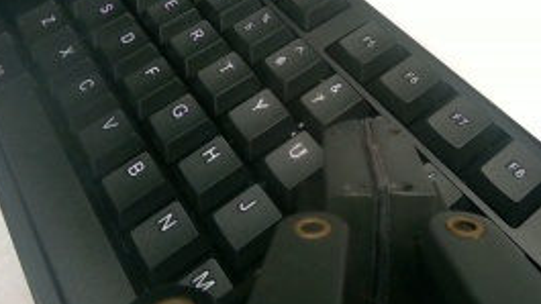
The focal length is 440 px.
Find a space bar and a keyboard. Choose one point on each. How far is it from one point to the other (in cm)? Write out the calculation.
Space bar: pixel (88, 278), depth ≈ 10.8 cm
Keyboard: pixel (162, 76), depth ≈ 13.7 cm
Difference in the image plane ≈ 5.4 cm
Depth difference = 13.7 - 10.8 = 2.9 cm
Total distance = sqrt(difference in the image plane^2 + depth difference^2) = sqrt(5.4^2 + 2.9^2) = 6.1 cm
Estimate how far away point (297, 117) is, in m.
0.130
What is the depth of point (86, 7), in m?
0.156
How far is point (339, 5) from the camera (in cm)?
14.9
